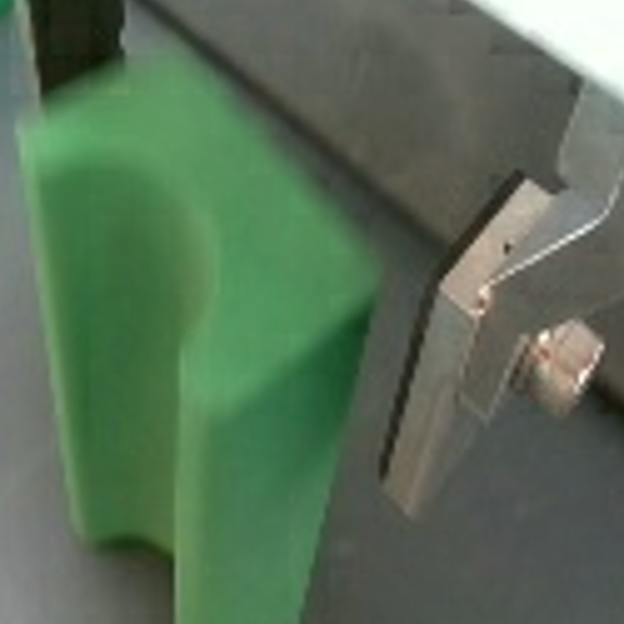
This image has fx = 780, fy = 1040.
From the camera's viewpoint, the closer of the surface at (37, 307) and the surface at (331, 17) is the surface at (37, 307).
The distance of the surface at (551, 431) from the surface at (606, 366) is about 2.2cm.
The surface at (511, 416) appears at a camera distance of 24.9cm.
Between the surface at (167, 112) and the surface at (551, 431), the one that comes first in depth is the surface at (167, 112).
